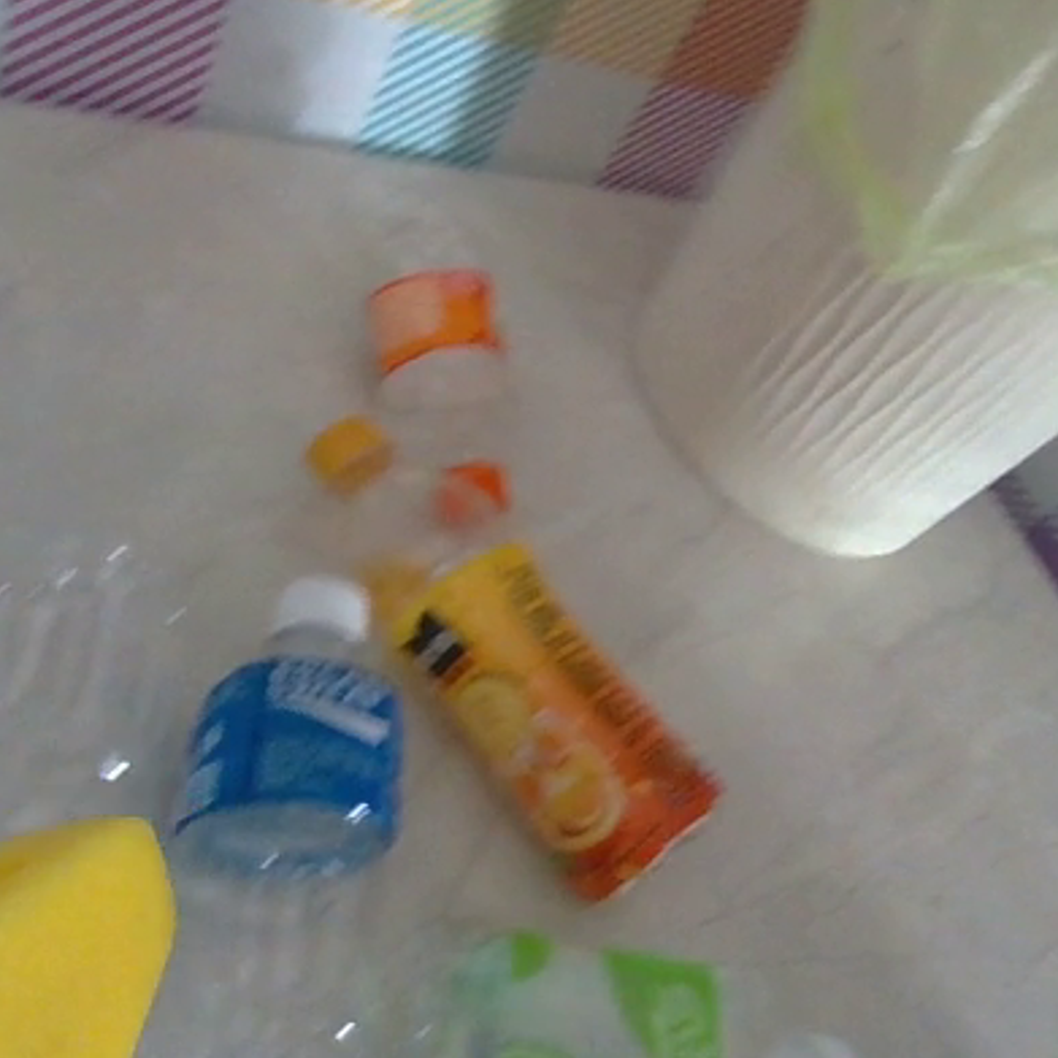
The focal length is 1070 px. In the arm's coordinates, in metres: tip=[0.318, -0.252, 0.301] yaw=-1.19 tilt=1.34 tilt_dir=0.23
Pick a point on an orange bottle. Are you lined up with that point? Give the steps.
Orange bottle: pixel (558, 713)
Going straight down, the gripper lands: below the image
Gap right in the image ≈ 0.078 m
Gap up in the image ≈ 0.172 m
Image right, in the arm's axes = (cos(yaw), sin(yaw)) = (cos(-1.19), sin(-1.19)) = (0.372, -0.928)
Image up, in the arm's axes = (-sin(yaw), cos(yaw)) = (0.928, 0.372)
Move = gap right × image right + gap up × image up = 0.078 × (0.372, -0.928) + 0.172 × (0.928, 0.372) = (0.189, -0.008) m
New position = tip + move = (0.318, -0.252) + (0.189, -0.008) = (0.507, -0.260) m
Length of the move = √(0.189² + (-0.008)²) = 0.189 m
Lined up (within 0.02 m)? 0.189 ≥ 0.02, so no
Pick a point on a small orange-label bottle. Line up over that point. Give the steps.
Small orange-label bottle: pixel (437, 334)
Going straight down, the gripper lands: below the image
Gap right in the image ≈ 0.001 m
Gap up in the image ≈ 0.338 m
Image right, in the arm's axes = (cos(yaw), sin(yaw)) = (cos(-1.19), sin(-1.19)) = (0.372, -0.928)
Image up, in the arm's axes = (-sin(yaw), cos(yaw)) = (0.928, 0.372)
Move = gap right × image right + gap up × image up = 0.001 × (0.372, -0.928) + 0.338 × (0.928, 0.372) = (0.314, 0.125) m
New position = tip + move = (0.318, -0.252) + (0.314, 0.125) = (0.632, -0.127) m
Length of the move = √(0.314² + 0.125²) = 0.338 m
Already lined up (within 0.02 m)? 0.338 ≥ 0.02, so no
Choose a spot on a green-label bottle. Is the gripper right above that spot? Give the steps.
Green-label bottle: pixel (612, 1024)
Going straight down, the gripper lands: below the image
Gap right in the image ≈ 0.106 m
Gap up in the image ≈ 0.076 m
Image right, in the arm's axes = (cos(yaw), sin(yaw)) = (cos(-1.19), sin(-1.19)) = (0.372, -0.928)
Image up, in the arm's axes = (-sin(yaw), cos(yaw)) = (0.928, 0.372)
Move = gap right × image right + gap up × image up = 0.106 × (0.372, -0.928) + 0.076 × (0.928, 0.372) = (0.110, -0.070) m
New position = tip + move = (0.318, -0.252) + (0.110, -0.070) = (0.428, -0.322) m
Length of the move = √(0.110² + (-0.070)²) = 0.130 m
Lined up (within 0.02 m)? 0.130 ≥ 0.02, so no
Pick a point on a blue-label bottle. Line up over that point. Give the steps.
Blue-label bottle: pixel (288, 753)
Going straight down, the gripper lands: below the image
Gap right in the image ≈ -0.006 m
Gap up in the image ≈ 0.125 m
Image right, in the arm's axes = (cos(yaw), sin(yaw)) = (cos(-1.19), sin(-1.19)) = (0.372, -0.928)
Image up, in the arm's axes = (-sin(yaw), cos(yaw)) = (0.928, 0.372)
Move = gap right × image right + gap up × image up = -0.006 × (0.372, -0.928) + 0.125 × (0.928, 0.372) = (0.114, 0.052) m
New position = tip + move = (0.318, -0.252) + (0.114, 0.052) = (0.432, -0.200) m
Length of the move = √(0.114² + 0.052²) = 0.125 m
Already lined up (within 0.02 m)? 0.125 ≥ 0.02, so no
